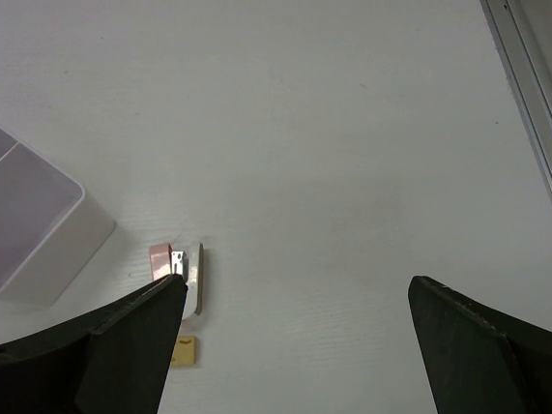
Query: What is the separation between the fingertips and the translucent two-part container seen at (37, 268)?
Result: about 20.7cm
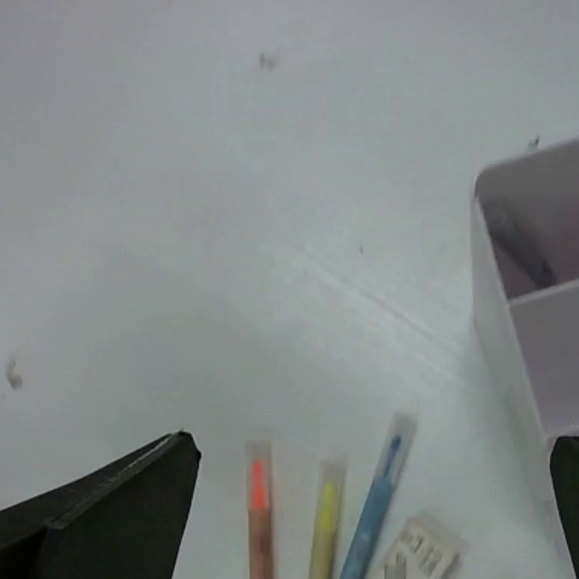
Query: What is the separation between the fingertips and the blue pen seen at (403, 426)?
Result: about 19.6cm
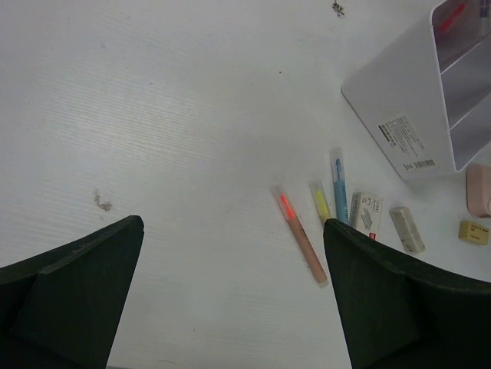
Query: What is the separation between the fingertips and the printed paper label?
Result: about 26.3cm
